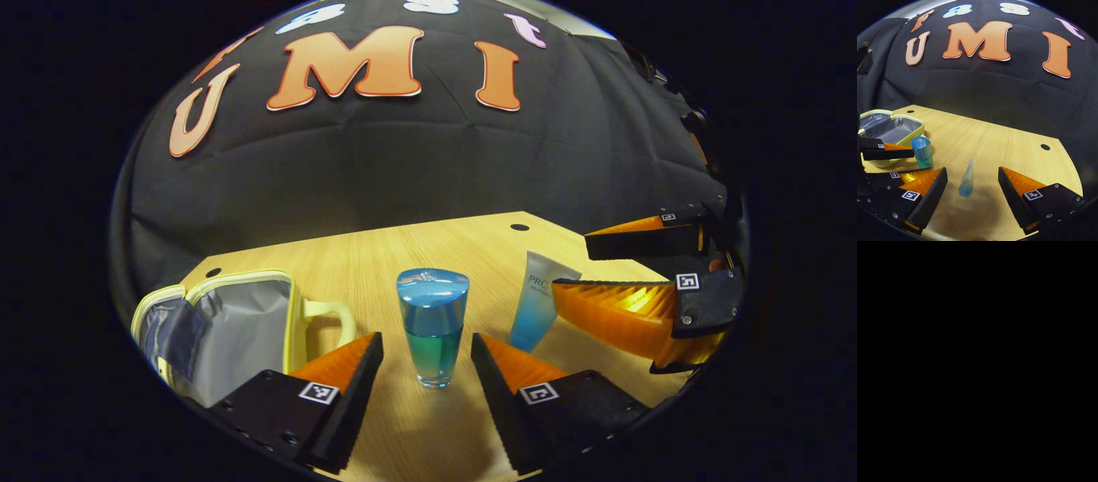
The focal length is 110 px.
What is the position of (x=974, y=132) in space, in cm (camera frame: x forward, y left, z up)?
(49.7, 1.2, -6.1)

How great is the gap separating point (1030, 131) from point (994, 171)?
402 millimetres

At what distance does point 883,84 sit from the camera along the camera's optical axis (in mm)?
572

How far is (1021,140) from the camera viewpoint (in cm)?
47.4

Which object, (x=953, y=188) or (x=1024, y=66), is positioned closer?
(x=953, y=188)

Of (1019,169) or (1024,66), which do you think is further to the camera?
(1024,66)

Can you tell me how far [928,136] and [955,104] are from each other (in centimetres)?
31.2

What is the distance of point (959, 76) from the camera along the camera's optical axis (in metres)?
0.550

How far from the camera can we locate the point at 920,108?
71.0 centimetres

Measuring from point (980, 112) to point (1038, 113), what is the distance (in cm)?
32.6

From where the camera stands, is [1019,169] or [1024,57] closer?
[1019,169]

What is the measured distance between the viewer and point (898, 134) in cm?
36.5

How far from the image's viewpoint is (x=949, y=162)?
0.297m

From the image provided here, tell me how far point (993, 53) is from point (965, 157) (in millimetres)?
522

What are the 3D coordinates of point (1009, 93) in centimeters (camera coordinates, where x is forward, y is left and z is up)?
(52.1, -16.1, 15.2)

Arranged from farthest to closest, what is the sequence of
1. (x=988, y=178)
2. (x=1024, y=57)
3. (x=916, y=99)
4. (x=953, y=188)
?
(x=916, y=99) > (x=1024, y=57) > (x=988, y=178) > (x=953, y=188)

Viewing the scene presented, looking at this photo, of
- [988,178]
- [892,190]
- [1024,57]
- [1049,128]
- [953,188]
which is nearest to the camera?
[892,190]

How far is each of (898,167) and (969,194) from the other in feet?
0.698

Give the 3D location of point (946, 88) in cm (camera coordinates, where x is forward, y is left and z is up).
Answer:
(61.0, 17.7, 22.0)

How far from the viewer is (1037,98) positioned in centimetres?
48.4

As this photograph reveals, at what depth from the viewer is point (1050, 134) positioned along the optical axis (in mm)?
544

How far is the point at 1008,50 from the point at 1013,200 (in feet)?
1.891

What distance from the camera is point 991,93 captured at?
55.1 centimetres
